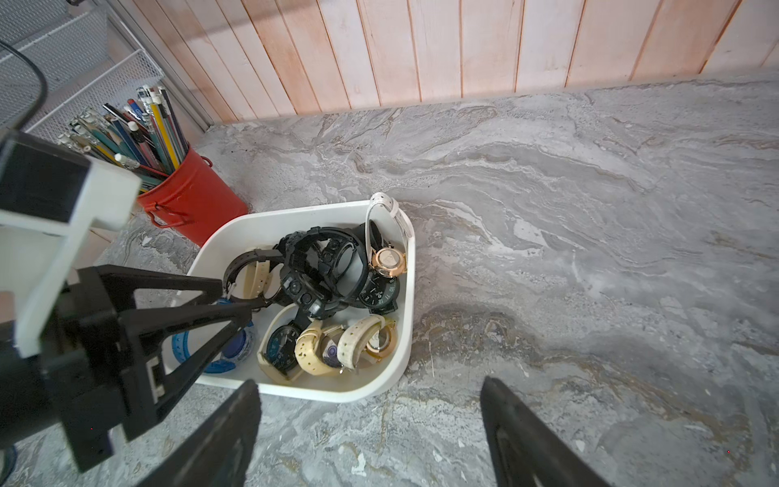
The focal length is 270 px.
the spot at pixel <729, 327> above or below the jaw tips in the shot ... Above.
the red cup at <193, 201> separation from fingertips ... 35.9 cm.
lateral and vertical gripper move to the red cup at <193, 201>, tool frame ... Left: 23.5 cm and down: 2.8 cm.
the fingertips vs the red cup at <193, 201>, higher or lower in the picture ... Lower.
